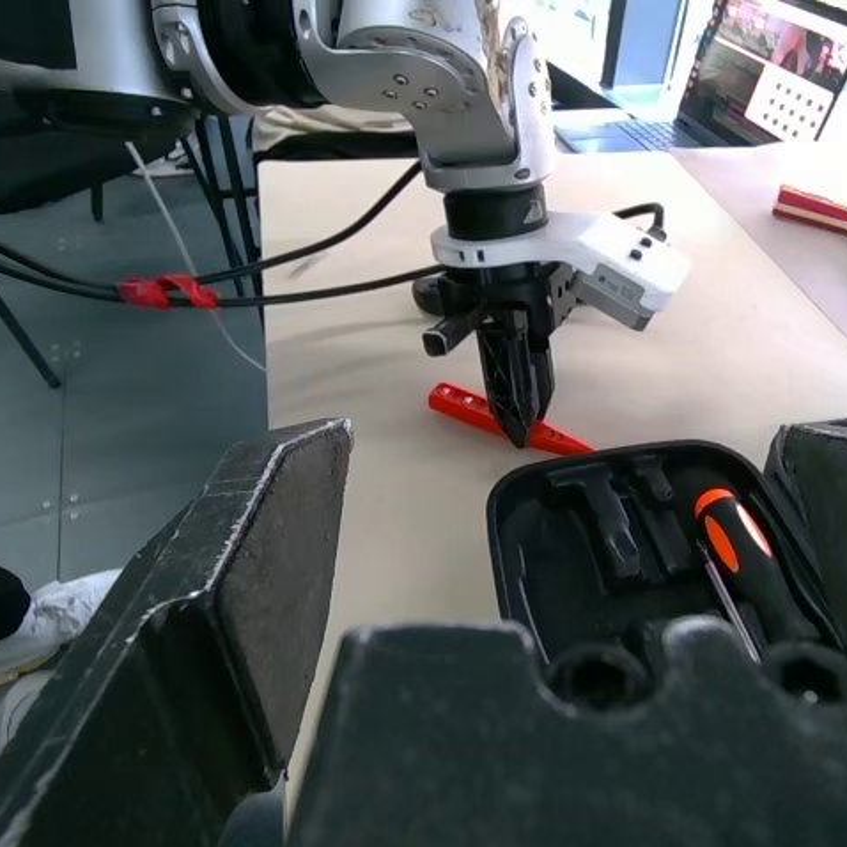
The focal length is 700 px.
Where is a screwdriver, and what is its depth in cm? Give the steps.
Position in the image: (739, 550)
Edges: (722, 575), (770, 544)
Apparent size = √((770 − 722)² + (575 − 544)²) = 57 px
Physical size ≈ 2.5 cm
Depth = focal length × physical size ÷ apparent size = 700 × 2.5 ÷ 57 = 30.7 cm
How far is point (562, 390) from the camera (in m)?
0.40
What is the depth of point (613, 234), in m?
0.32
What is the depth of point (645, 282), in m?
0.31
